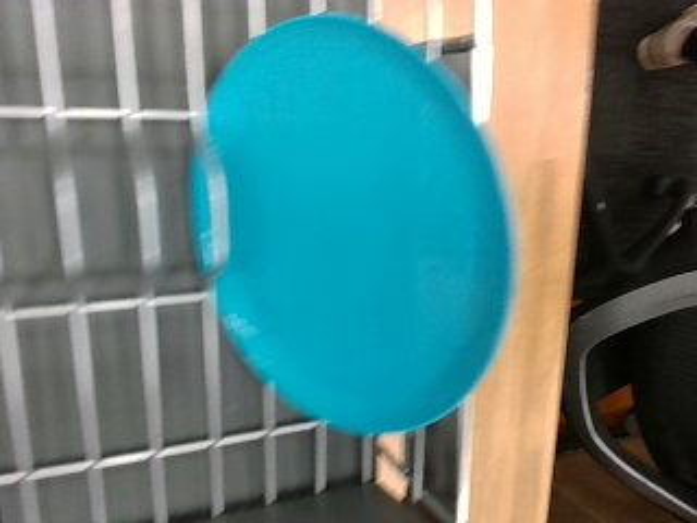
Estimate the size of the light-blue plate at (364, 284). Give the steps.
Actual size: about 17.2 cm
Edge pixels: (281, 24), (422, 423)
Size in the image = sqrt((422 - 281)^2 + (423 - 24)^2) = 423 px
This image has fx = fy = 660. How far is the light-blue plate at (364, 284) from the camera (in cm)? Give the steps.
Distance from the camera = focal length * actual size / size in the image = 660 * 17.2 / 423 = 26.8 cm
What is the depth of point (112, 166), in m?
0.323
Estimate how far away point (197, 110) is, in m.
0.313
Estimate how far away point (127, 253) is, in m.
0.334
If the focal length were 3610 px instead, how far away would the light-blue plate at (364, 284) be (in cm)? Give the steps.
Distance from the camera = focal length * actual size / size in the image = 3610 * 17.2 / 423 = 146.8 cm
